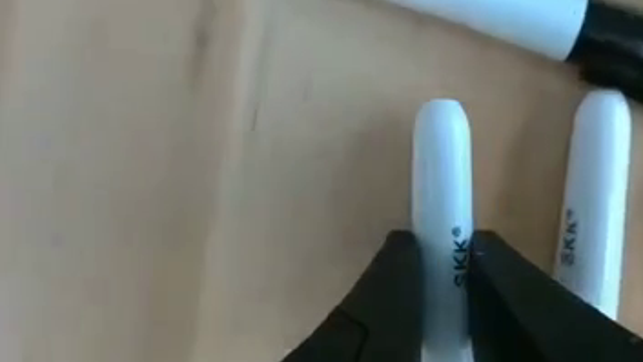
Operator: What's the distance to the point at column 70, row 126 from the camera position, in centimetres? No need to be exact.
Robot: 12 cm
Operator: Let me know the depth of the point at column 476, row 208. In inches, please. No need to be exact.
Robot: 4 in
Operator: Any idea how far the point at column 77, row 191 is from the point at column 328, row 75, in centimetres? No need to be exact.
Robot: 5 cm
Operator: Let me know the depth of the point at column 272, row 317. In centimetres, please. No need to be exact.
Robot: 12 cm
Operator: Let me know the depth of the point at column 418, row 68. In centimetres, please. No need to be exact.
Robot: 11 cm
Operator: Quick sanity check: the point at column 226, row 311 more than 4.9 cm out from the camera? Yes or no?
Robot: Yes
